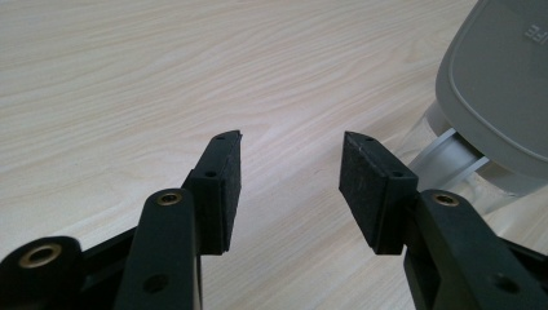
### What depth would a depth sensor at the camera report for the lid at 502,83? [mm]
116

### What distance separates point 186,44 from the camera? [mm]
295

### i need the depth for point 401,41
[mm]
354

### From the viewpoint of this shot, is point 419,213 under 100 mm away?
yes

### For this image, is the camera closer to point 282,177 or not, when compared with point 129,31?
yes

